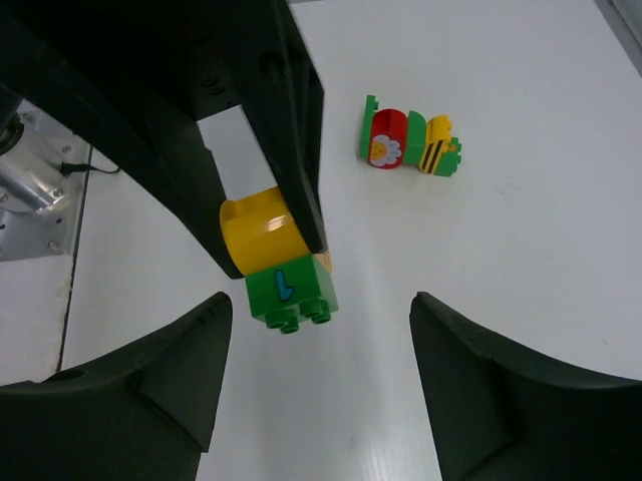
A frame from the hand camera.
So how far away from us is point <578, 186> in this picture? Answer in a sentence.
In camera coordinates, point <578, 186> has a depth of 43.7 cm.
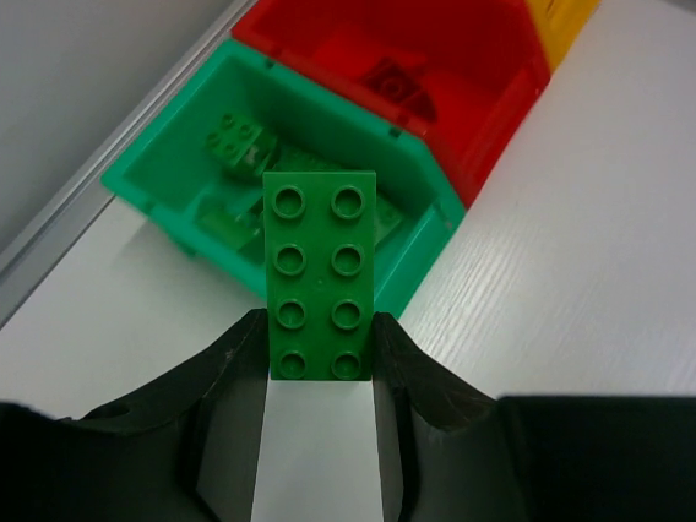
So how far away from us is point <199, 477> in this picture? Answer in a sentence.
In camera coordinates, point <199, 477> has a depth of 7.3 cm.
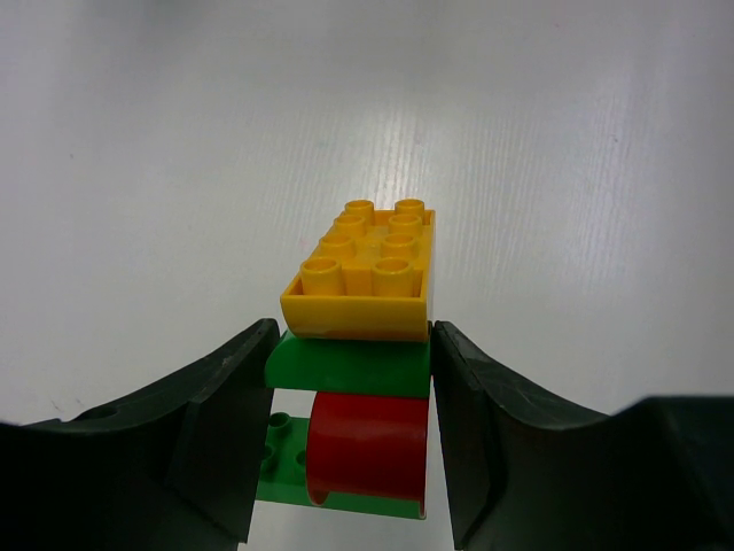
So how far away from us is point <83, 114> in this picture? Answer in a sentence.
In camera coordinates, point <83, 114> has a depth of 32.8 cm.
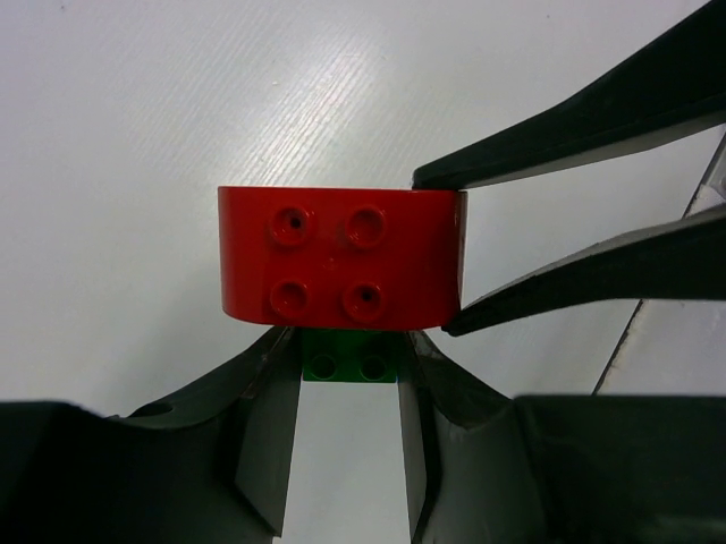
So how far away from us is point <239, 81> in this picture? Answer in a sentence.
In camera coordinates, point <239, 81> has a depth of 30.4 cm.
